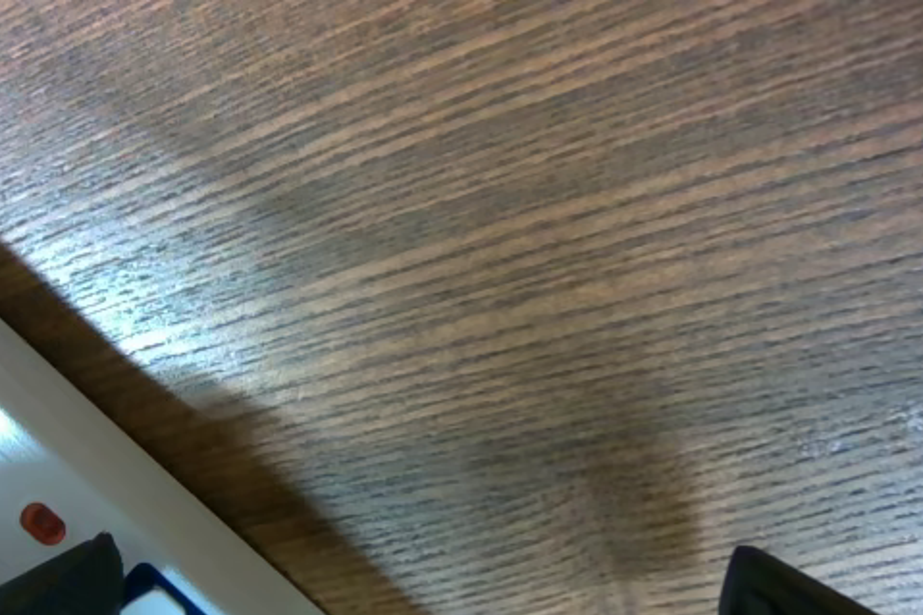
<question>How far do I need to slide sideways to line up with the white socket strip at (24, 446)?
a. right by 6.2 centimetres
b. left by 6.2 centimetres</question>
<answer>b</answer>
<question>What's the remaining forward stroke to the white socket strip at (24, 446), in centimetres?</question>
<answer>1.0 centimetres.</answer>
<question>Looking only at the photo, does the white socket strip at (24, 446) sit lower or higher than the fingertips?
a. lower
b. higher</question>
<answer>b</answer>
